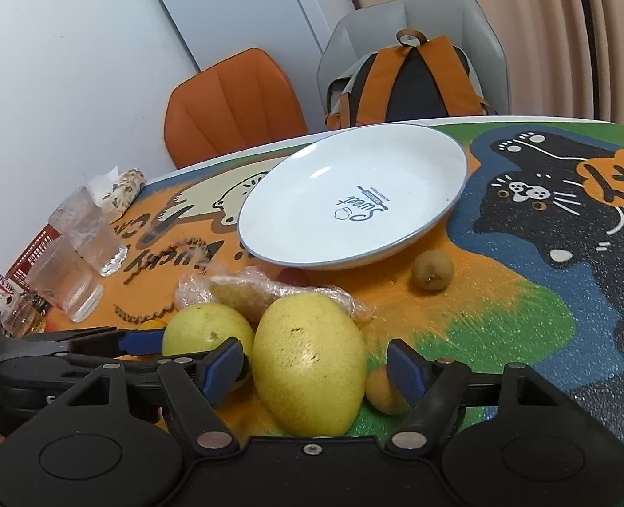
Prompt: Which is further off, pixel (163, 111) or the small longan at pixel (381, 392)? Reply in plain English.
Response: Probably pixel (163, 111).

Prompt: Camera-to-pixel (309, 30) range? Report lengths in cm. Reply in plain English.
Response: That's 87.5 centimeters.

